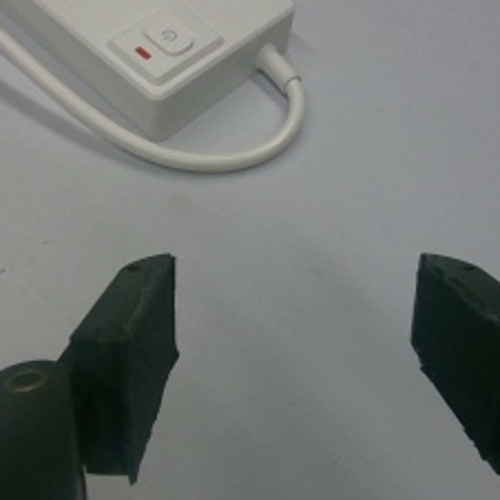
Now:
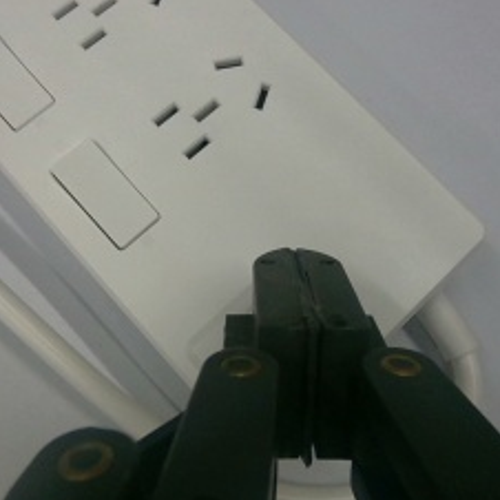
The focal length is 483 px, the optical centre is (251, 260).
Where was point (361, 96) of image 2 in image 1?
out of view
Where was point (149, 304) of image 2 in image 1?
[83, 22]
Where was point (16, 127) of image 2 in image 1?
out of view
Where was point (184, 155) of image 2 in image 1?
out of view
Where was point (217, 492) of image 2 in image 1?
on the gripper
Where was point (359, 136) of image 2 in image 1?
out of view
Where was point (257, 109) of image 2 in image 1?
out of view
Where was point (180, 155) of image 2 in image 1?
out of view
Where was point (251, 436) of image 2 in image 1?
on the gripper
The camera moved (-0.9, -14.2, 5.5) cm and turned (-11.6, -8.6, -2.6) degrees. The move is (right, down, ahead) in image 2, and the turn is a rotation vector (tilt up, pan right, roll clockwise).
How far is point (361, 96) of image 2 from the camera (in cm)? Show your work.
Same point in image 1: out of view, so can't triangulate
Depth ≈ 15.9 cm
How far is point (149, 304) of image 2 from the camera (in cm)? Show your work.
Same point in image 1: (83, 22)
Lens distortion: small
With the camera's turn undone = (83, 22) rotated by (11.6, 8.6, 2.6) degrees = (158, -108)
Shift in y = -108 − 304 = -412 px
Pixels from centre = -108 − 260 = -368 px
Depth = (focal length × move down − pixels from centre × move ahead) / shift = (483 × (-14.2) − (-368) × 5.5) / (-412) = (-6858.6 − (-2024)) / (-412) = -4834.6 / (-412) = 11.7 cm
